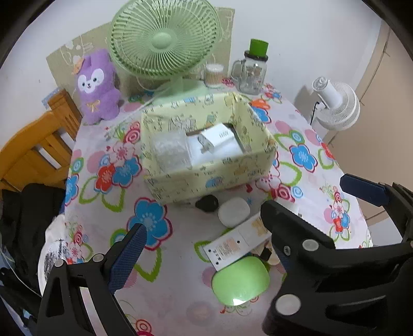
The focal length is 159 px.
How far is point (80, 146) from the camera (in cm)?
33.7
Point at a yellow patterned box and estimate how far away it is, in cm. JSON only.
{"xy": [206, 181], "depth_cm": 22.9}
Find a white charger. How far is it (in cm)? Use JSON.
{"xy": [219, 136], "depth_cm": 30.5}
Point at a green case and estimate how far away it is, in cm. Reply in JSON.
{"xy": [241, 283], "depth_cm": 20.8}
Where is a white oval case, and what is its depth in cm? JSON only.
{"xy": [233, 211], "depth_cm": 25.5}
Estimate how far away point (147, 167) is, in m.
0.199
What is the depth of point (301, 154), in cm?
34.1
